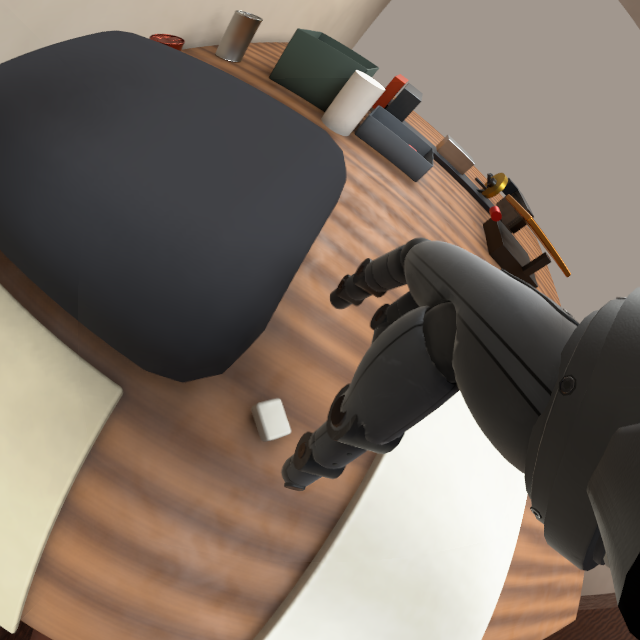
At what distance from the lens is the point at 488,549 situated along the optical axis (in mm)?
268

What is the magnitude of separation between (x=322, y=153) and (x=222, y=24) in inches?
26.71

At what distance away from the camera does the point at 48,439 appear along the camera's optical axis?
13.3 centimetres

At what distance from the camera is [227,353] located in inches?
5.97

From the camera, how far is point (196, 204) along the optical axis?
0.419 ft

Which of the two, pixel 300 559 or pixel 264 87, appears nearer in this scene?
pixel 300 559

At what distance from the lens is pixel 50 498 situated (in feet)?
0.382

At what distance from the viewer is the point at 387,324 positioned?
168 mm

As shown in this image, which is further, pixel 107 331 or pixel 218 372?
pixel 218 372

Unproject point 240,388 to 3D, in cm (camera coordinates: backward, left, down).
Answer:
(-23.6, 6.3, 5.4)

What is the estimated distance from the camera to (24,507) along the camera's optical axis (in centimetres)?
10.2

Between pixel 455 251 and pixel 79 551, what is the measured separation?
10.69 inches

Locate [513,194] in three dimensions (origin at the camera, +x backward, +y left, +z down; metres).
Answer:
(-0.892, -0.693, -0.449)

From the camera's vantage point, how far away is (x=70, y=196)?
10.1 centimetres

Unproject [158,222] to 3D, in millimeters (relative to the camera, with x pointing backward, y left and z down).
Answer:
(-117, 70, -43)

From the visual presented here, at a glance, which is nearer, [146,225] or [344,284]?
[146,225]

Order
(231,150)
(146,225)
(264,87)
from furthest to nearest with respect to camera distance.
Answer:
(264,87) > (231,150) > (146,225)

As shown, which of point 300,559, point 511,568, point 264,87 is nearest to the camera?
point 300,559

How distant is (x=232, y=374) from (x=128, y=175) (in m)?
0.167

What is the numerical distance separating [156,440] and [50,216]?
0.518ft

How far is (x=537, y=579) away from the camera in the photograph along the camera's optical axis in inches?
12.07

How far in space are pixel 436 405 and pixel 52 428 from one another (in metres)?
0.219

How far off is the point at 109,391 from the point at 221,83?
0.821 ft
